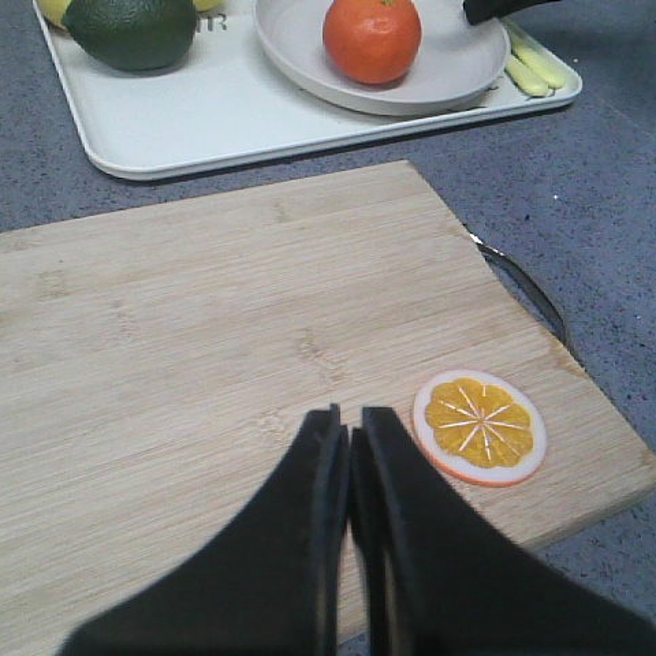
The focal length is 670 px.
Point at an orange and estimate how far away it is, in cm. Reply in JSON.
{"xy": [371, 34], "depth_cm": 45.8}
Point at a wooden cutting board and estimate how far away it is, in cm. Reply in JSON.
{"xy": [119, 368], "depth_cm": 29.6}
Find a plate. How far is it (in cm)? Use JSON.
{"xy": [459, 62], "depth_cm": 55.2}
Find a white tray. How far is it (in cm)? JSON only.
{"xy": [222, 110], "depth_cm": 46.5}
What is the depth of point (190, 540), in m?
0.25
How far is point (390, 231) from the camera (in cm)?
37.5
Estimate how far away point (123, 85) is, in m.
0.47
